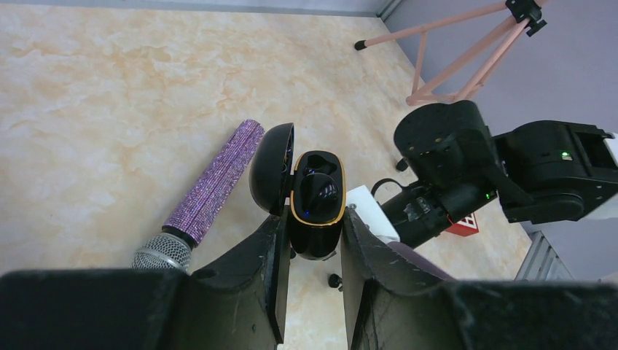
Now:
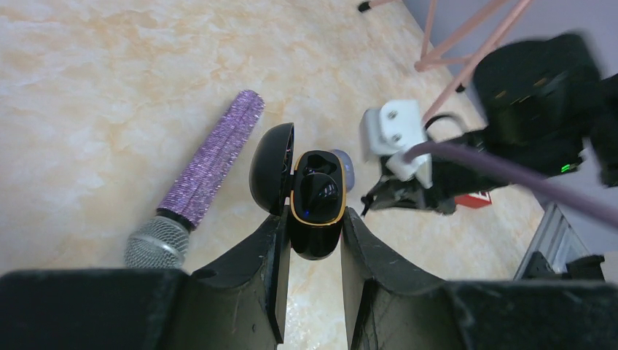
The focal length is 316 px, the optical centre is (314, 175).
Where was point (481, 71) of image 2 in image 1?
moved
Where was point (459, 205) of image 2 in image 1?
[447, 233]
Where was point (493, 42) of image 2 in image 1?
[477, 82]
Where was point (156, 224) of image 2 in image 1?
[162, 240]
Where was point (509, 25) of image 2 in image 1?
[490, 68]
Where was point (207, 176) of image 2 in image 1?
[210, 197]
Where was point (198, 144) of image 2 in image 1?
[203, 168]
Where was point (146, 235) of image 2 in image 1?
[152, 250]
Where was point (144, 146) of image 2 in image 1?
[153, 168]
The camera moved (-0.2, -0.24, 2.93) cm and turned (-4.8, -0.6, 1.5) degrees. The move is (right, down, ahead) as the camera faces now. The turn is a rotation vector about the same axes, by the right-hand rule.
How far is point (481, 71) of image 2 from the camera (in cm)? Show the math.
In image 1: it moved, so can't triangulate
Depth by eye ≈ 22.7 cm
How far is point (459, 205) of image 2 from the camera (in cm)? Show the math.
In image 1: (447, 233)
Lens distortion: small
With the camera's turn undone = (447, 233) rotated by (4.8, 0.6, -1.5) degrees = (451, 203)
Disparity in x = 451 − 459 = -8 px, too small to triangulate
Depth by eye ≈ 57.7 cm
